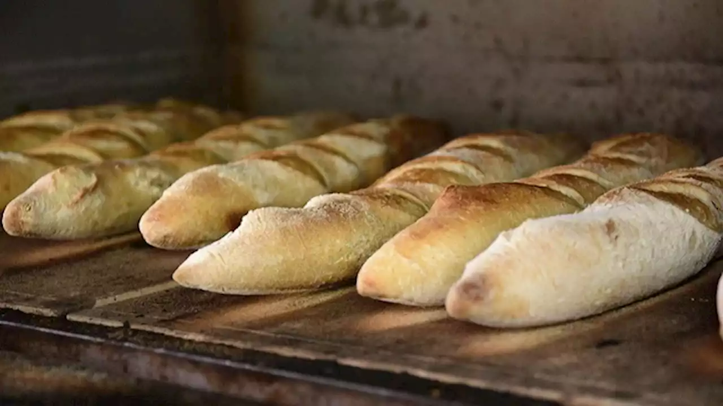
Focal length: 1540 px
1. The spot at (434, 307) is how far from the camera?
approx. 1.27 m
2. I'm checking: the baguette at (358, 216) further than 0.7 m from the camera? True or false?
true
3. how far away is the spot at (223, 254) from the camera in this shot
approx. 1.30 m
